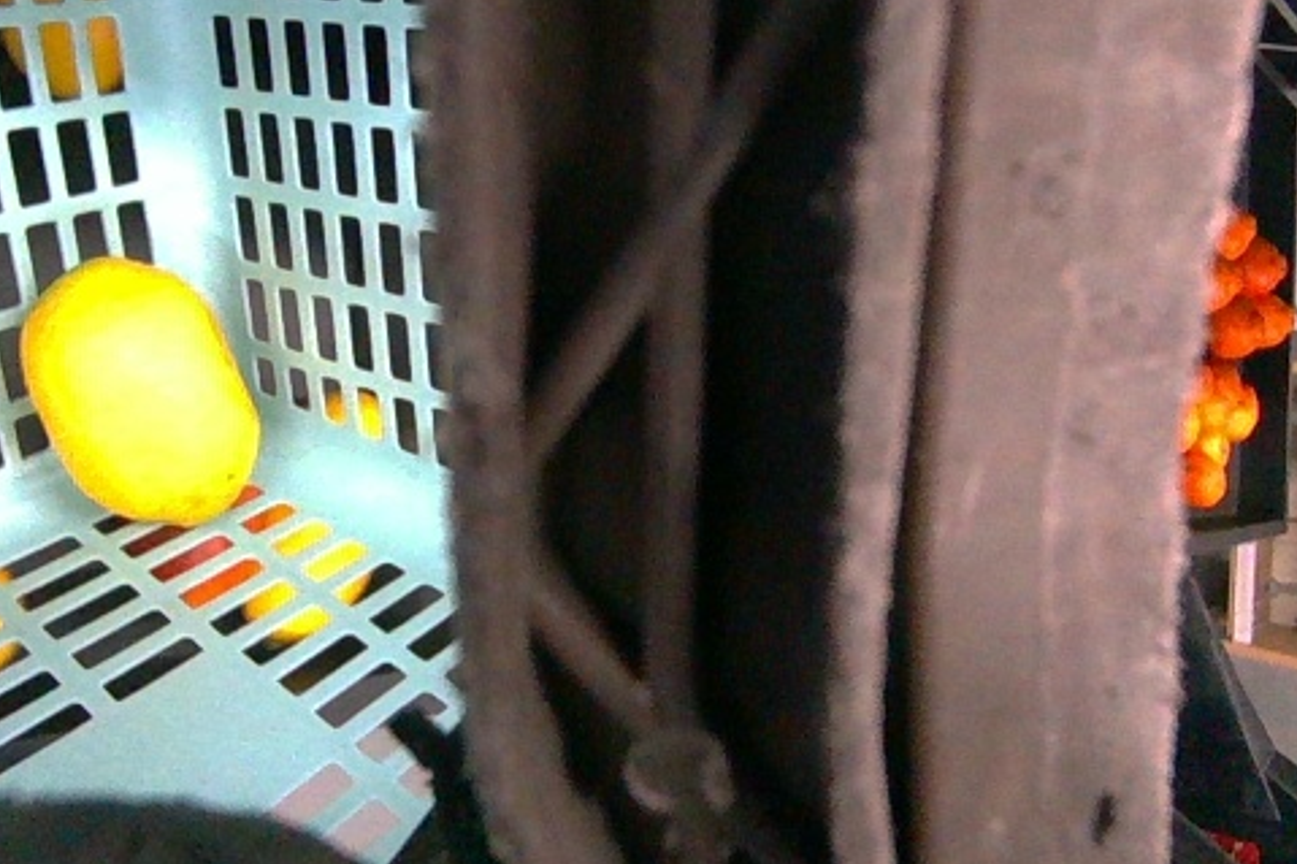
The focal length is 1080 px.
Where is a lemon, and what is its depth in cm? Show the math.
Position in the image: (144, 391)
Endpoints: (80, 266), (200, 521)
Apparent size = sqrt((200 - 80)^2 + (521 - 266)^2) = 282 px
Actual size: about 8.0 cm
Depth = focal length * actual size / apparent size = 1080 * 8.0 / 282 = 30.6 cm
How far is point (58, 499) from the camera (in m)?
0.32
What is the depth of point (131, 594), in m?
0.29
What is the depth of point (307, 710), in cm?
25.3
